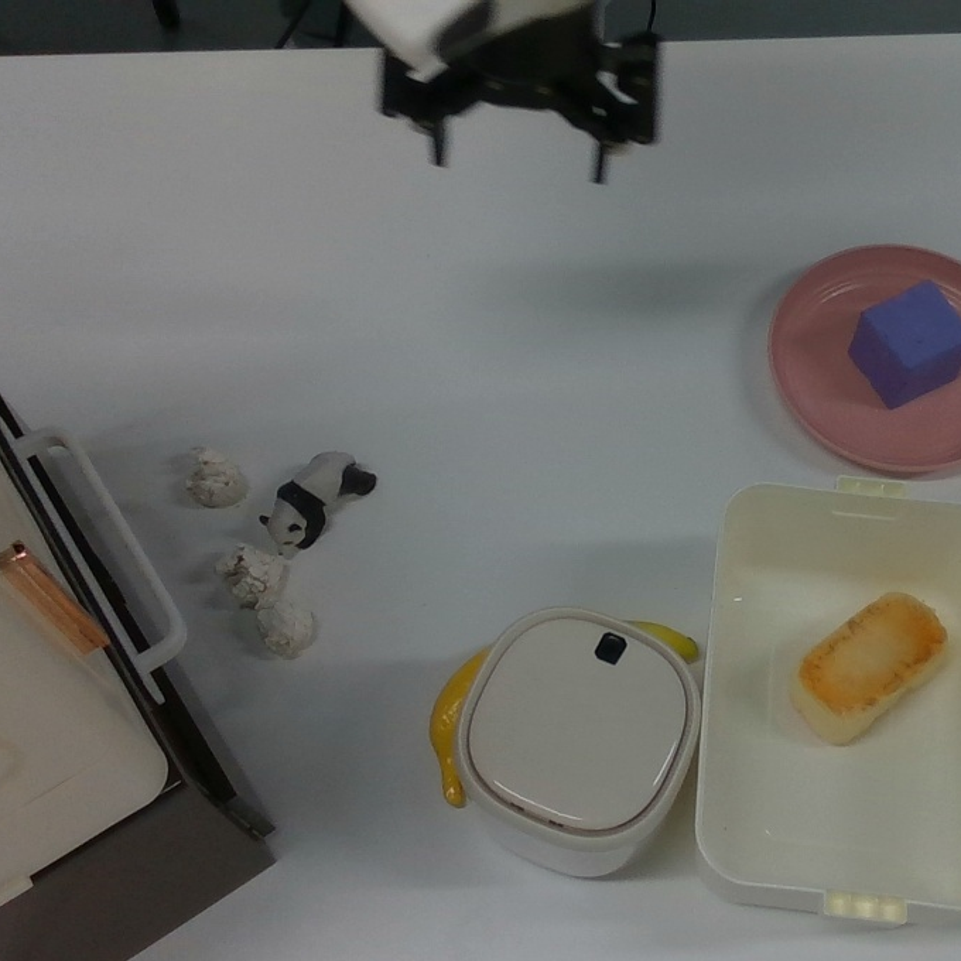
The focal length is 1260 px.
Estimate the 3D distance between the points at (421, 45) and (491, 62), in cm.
7.1
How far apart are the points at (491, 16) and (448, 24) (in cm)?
2.2
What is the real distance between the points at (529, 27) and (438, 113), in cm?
11.7
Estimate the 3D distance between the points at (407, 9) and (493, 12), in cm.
4.1
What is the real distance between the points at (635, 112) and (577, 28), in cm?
7.5
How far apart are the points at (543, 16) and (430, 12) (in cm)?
6.9
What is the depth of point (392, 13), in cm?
52.6
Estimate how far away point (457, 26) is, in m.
0.54
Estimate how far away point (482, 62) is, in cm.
60.4
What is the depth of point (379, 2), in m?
0.53
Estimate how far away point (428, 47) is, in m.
0.54
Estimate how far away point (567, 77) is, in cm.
64.5
